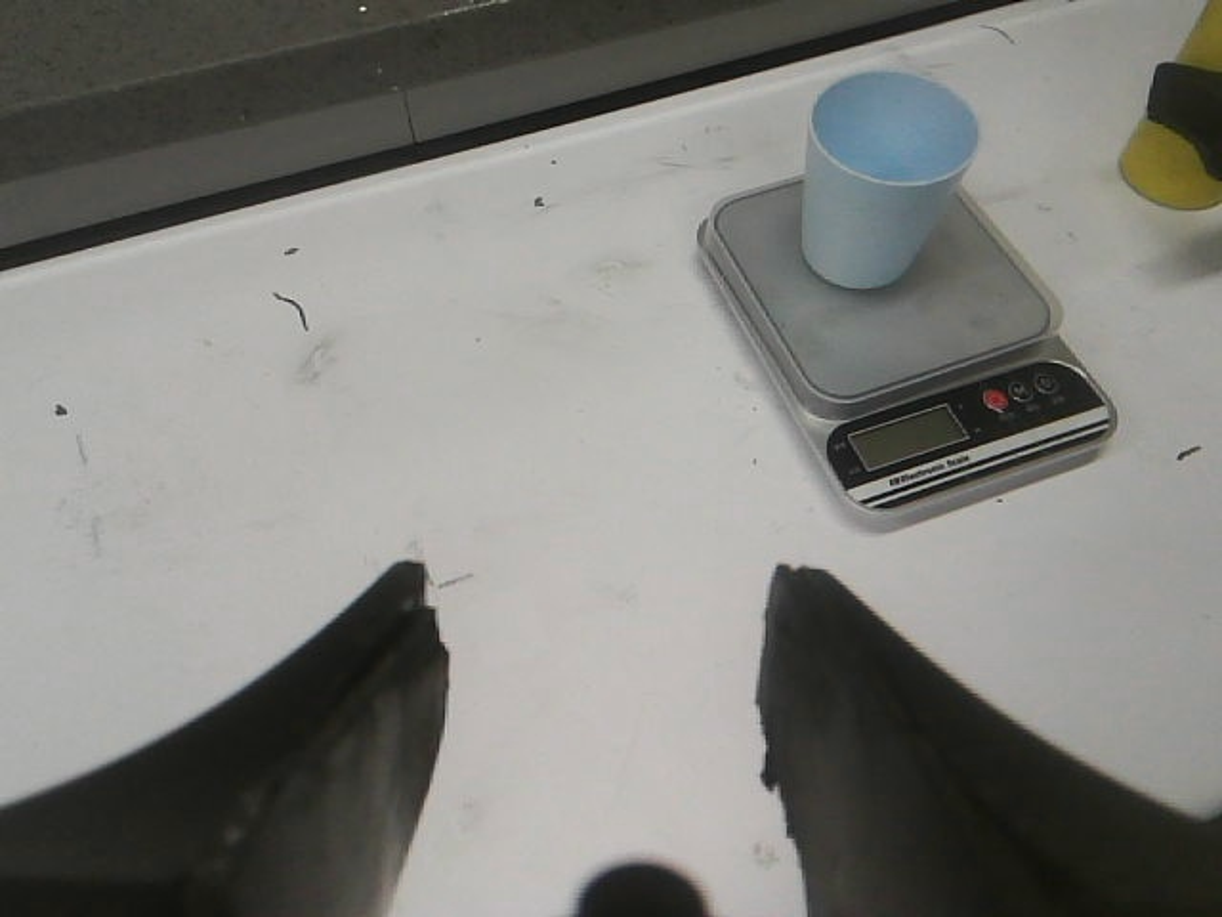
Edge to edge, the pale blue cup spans 6.9 cm.
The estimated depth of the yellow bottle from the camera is 54.7 cm.
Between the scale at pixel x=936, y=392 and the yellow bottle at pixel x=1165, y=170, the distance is 22.7 cm.
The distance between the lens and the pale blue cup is 45.9 cm.
